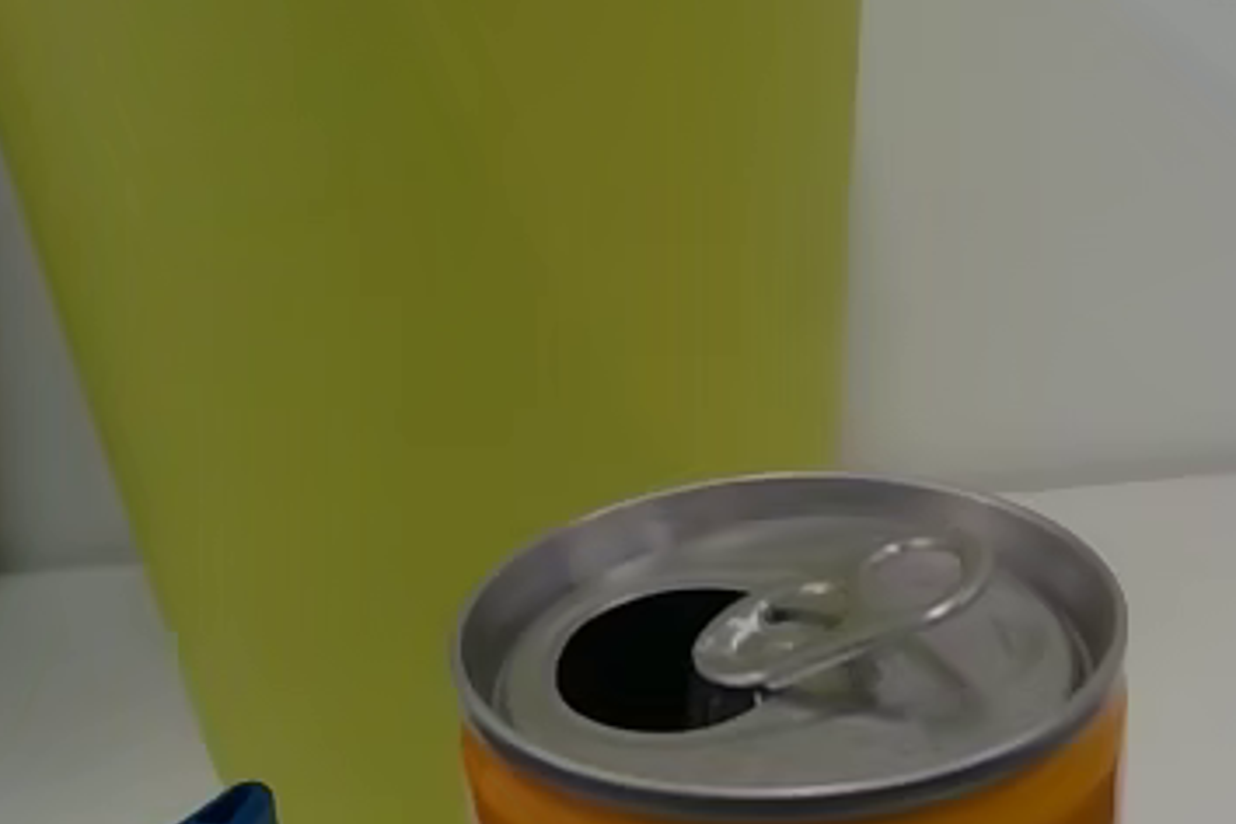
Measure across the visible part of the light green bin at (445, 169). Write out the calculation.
True size ≈ 16.2 cm
Edge pixels: (33, 242), (846, 242)
Size in the image = 846 − 33 = 813 px
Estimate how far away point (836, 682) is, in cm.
9.8
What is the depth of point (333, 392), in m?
0.243
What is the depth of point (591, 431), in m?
0.255
